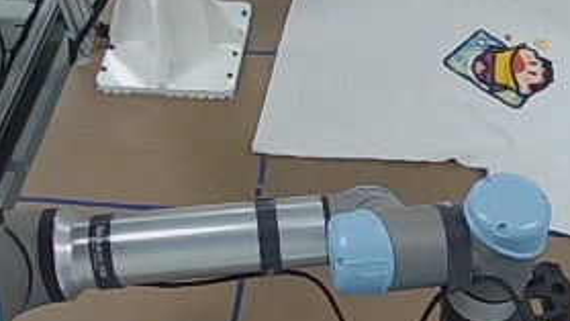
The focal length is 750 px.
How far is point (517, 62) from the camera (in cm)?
147.6
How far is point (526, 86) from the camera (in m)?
1.432
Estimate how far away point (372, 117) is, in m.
1.386
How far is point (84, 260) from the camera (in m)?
0.736
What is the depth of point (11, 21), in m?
2.654
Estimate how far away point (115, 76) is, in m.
1.430
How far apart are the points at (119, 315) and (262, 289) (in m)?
0.219
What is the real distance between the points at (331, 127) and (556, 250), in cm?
45.7
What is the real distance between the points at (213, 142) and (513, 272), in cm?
80.1
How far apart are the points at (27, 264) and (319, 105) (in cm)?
79.5
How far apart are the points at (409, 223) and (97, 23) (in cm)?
100.3
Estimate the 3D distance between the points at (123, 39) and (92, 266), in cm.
86.0
